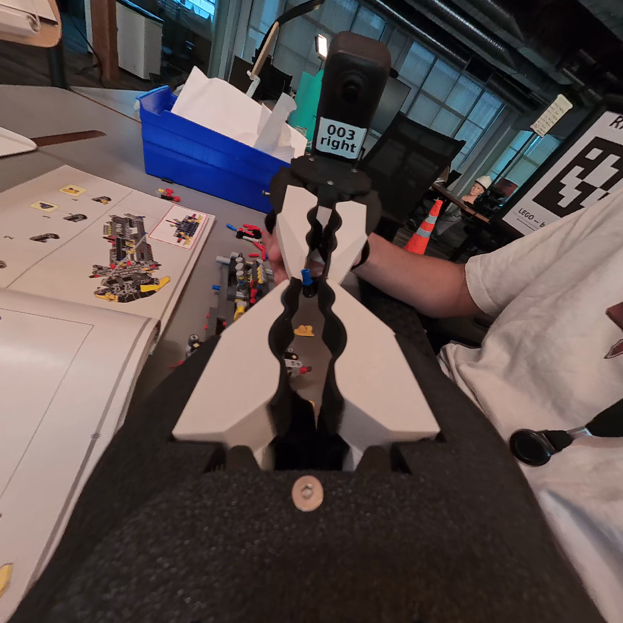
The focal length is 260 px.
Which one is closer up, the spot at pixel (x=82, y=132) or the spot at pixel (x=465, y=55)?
The spot at pixel (x=82, y=132)
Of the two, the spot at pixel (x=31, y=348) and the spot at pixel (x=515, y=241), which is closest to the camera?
The spot at pixel (x=31, y=348)
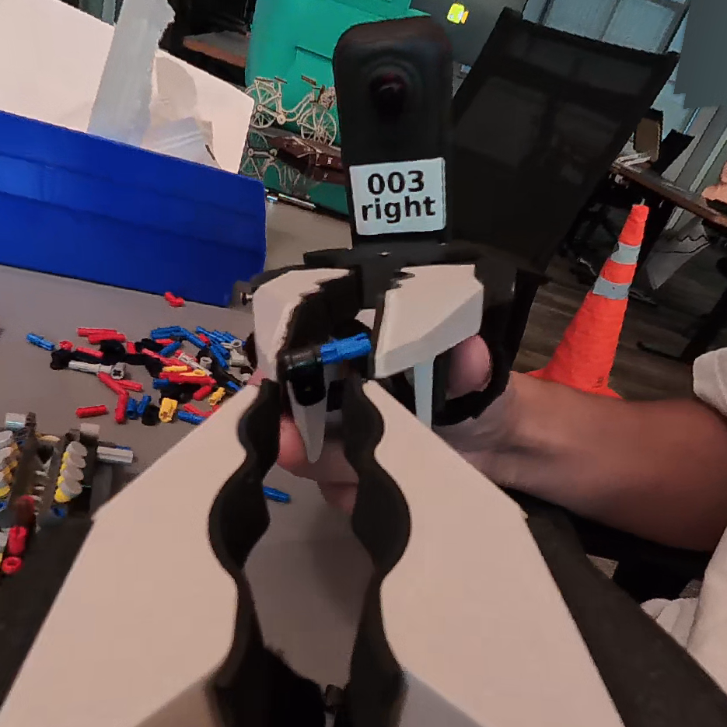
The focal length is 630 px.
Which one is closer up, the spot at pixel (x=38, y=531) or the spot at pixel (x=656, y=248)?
The spot at pixel (x=38, y=531)
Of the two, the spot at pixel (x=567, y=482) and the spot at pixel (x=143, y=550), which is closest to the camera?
The spot at pixel (x=143, y=550)
